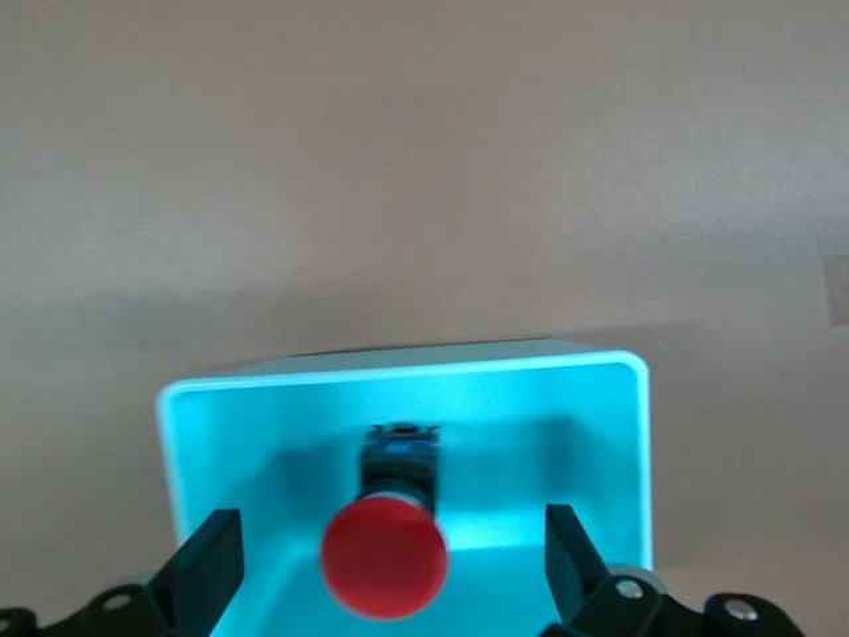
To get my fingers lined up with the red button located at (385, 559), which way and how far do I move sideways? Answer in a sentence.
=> Centering the tool tip on the red button located at (385, 559) calls for a sideways translation of 0.002 meters left.
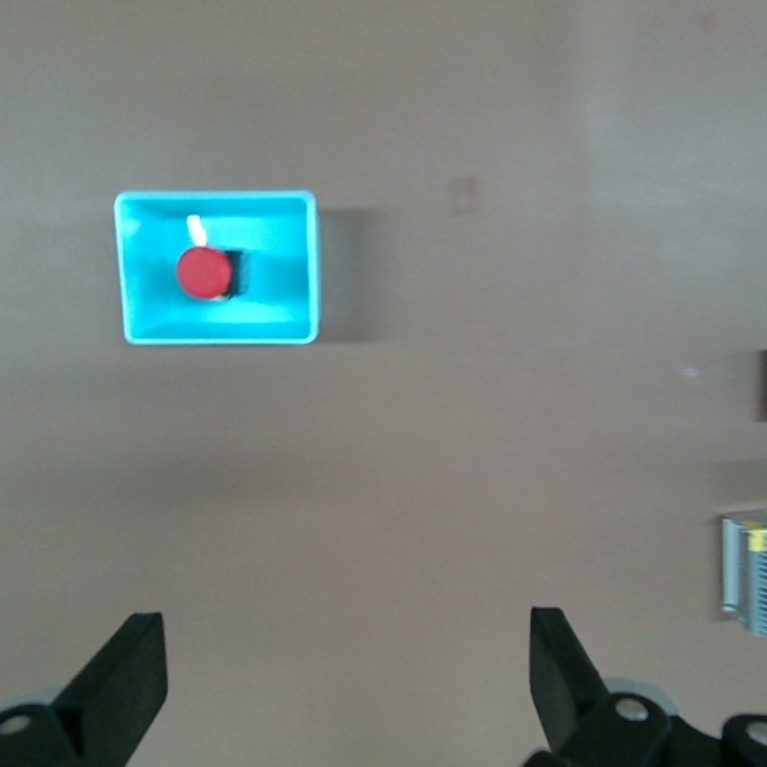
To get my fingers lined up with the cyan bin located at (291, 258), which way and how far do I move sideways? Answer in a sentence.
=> Centering the tool tip on the cyan bin calls for a sideways translation of 0.073 meters left.
